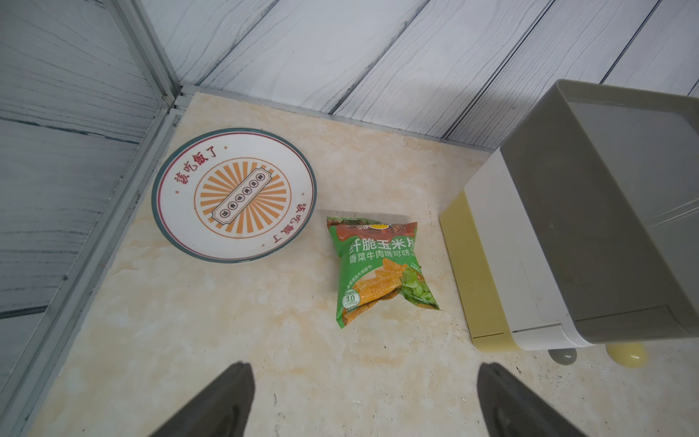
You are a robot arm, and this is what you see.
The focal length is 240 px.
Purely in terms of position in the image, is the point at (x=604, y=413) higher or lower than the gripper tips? The point at (x=604, y=413) is lower in the image.
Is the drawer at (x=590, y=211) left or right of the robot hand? The drawer at (x=590, y=211)? right.
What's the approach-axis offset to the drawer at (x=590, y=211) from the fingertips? The drawer at (x=590, y=211) is 109mm ahead.
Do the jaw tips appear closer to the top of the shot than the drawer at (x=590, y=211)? No.
